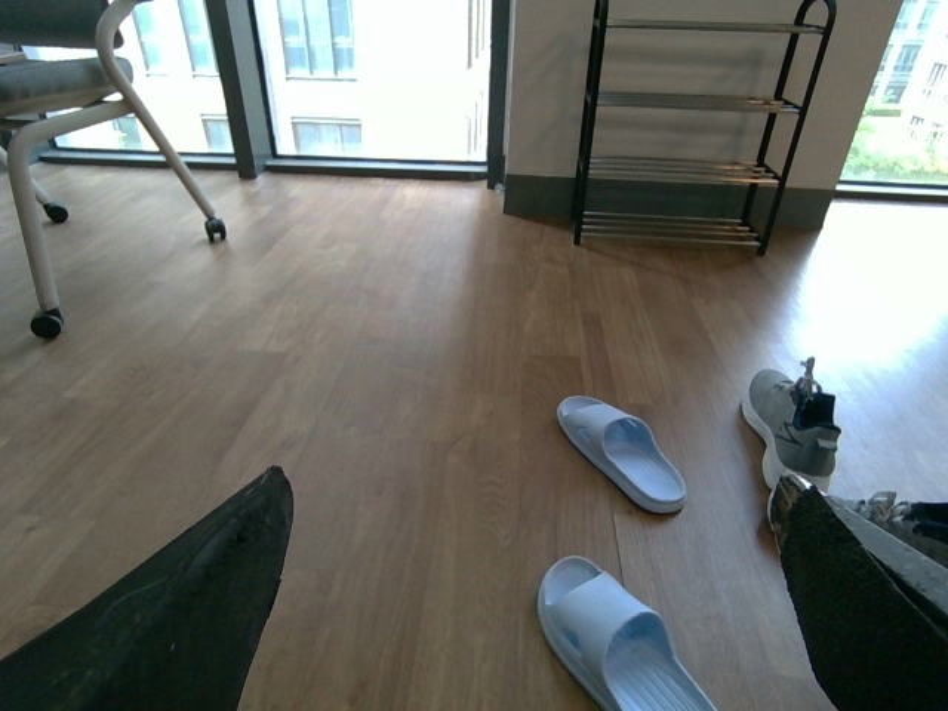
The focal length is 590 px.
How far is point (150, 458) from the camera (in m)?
0.826
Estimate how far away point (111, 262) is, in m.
1.430
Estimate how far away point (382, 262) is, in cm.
143.8
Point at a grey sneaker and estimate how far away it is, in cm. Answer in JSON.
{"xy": [788, 411], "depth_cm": 82.4}
